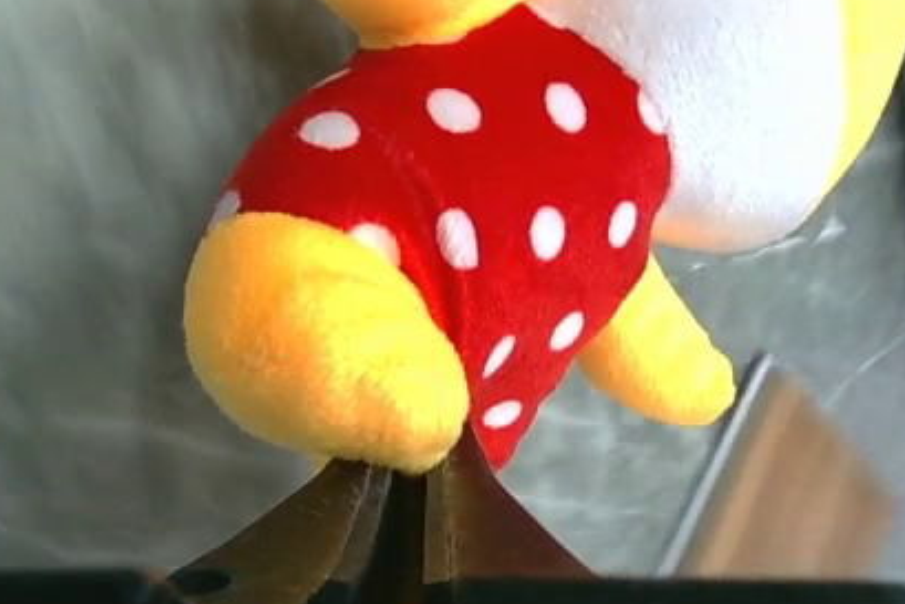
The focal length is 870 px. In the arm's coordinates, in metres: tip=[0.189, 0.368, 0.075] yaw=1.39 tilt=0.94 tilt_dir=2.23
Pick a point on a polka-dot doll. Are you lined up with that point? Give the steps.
Polka-dot doll: pixel (428, 242)
Going straight down, the gripper lands at: (232, 345)
Gap right in the image ≈ -0.012 m (as if seen from straight overhead; perspective puts the point's pixel right of the landing spot)
Gap up in the image ≈ 0.034 m
Image right, in the arm's axes = (cos(yaw), sin(yaw)) = (cos(1.39), sin(1.39)) = (0.180, 0.984)
Image up, in the arm's axes = (-sin(yaw), cos(yaw)) = (-0.984, 0.180)
Move = gap right * image right + gap up * image up = -0.012 * (0.180, 0.984) + 0.034 * (-0.984, 0.180) = (-0.036, -0.006) m
Target = tip + move = (0.189, 0.368) + (-0.036, -0.006) = (0.153, 0.362) m
Length of the move = sqrt((-0.036)^2 + (-0.006)^2) = 0.036 m
Lined up (within 0.02 m)? 0.036 >= 0.02, so no
